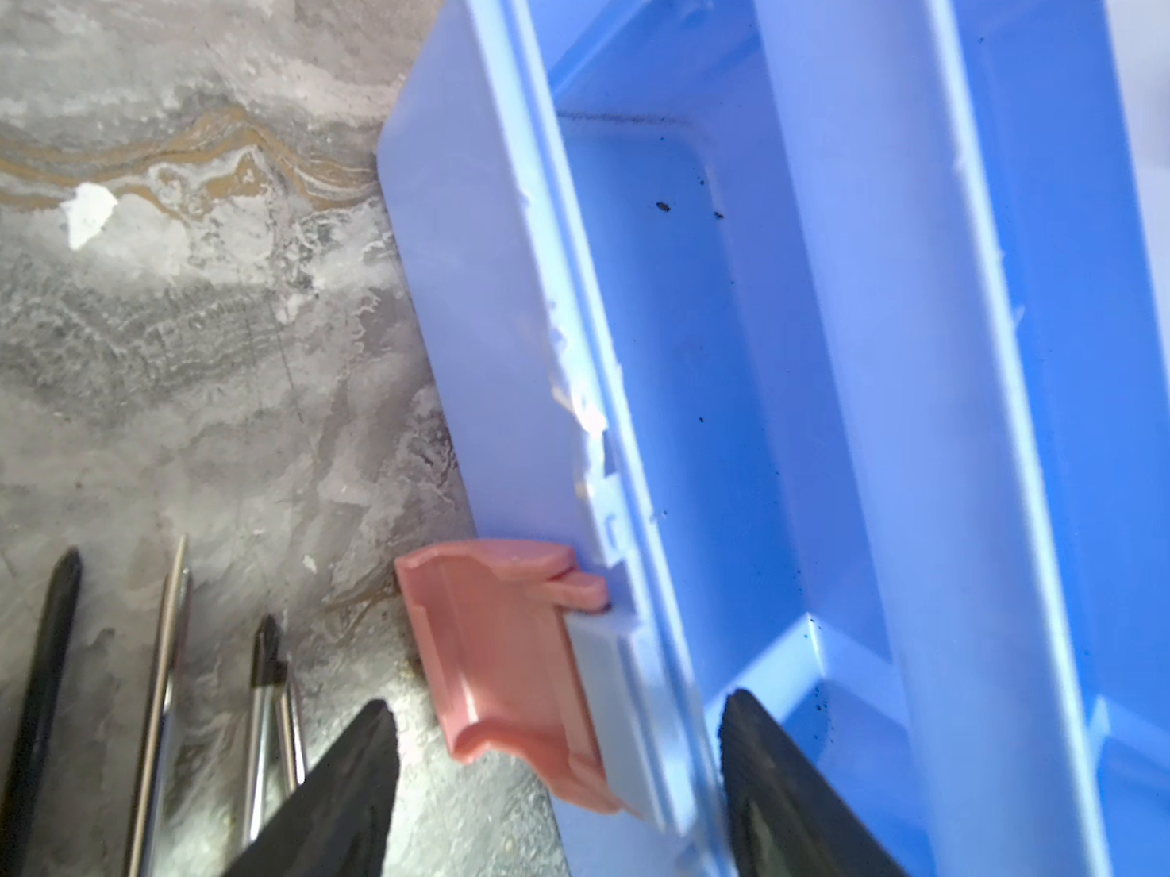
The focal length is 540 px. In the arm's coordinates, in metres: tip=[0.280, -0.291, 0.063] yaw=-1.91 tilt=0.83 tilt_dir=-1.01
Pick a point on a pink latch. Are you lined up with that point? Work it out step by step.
Pink latch: at (479, 674)
Where the gripper would land if it went straight down: (553, 728)
Offset right in the picture ≈ 0.002 m
Offset up in the picture ≈ 0.000 m
Picture right, in the arm's axes = (cos(yaw), sin(yaw)) = (cos(-1.91), sin(-1.91)) = (-0.333, -0.943)
Picture up, in the arm's axes = (-sin(yaw), cos(yaw)) = (0.943, -0.333)
Move = offset right × picture right + offset up × picture up = 0.002 × (-0.333, -0.943) + 0.000 × (0.943, -0.333) = (-0.001, -0.002) m
New position = tip + move = (0.280, -0.291) + (-0.001, -0.002) = (0.279, -0.293) m
Distance to move = √((-0.001)² + (-0.002)²) = 0.002 m
Lined up (within 0.02 m)? 0.002 < 0.02, so yes
